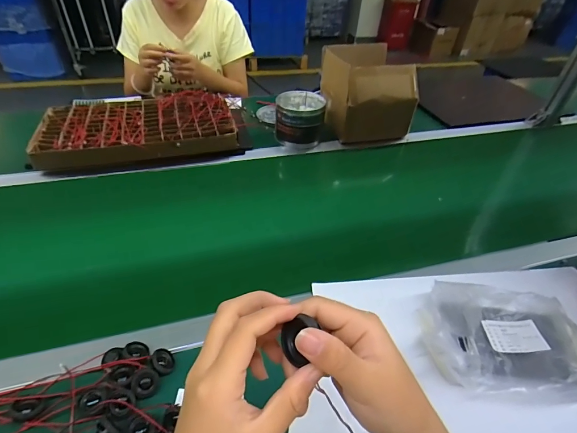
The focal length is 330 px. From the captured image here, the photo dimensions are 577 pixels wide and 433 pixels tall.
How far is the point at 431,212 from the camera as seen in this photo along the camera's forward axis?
143.7cm

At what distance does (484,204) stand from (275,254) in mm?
855

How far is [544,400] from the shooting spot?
400mm

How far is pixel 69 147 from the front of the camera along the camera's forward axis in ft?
2.314

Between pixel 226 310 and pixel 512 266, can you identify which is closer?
pixel 226 310

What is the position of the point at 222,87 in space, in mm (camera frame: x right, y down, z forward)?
(-215, -425, 1098)

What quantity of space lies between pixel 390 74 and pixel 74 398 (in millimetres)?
872

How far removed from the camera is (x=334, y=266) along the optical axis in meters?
1.172

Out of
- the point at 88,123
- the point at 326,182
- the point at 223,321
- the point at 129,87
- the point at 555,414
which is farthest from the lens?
the point at 129,87

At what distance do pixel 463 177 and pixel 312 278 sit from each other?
723 millimetres

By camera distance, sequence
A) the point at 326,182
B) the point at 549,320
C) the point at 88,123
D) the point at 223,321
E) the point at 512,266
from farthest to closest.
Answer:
the point at 326,182, the point at 88,123, the point at 512,266, the point at 549,320, the point at 223,321

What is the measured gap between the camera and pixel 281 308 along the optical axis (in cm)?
20.6

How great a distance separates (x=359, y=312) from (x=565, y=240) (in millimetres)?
590

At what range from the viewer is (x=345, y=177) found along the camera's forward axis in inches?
38.35

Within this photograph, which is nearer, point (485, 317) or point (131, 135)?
point (485, 317)

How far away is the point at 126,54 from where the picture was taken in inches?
43.61

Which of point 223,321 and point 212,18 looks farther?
point 212,18

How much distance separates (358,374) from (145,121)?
2.637ft

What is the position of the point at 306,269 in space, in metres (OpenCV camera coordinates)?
(0.063, 0.180, 1.134)

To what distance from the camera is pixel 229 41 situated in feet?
3.633

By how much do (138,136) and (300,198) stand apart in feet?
1.593

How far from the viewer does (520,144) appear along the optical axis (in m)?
1.081

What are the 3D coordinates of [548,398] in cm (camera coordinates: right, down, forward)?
(30.8, 21.5, 39.9)
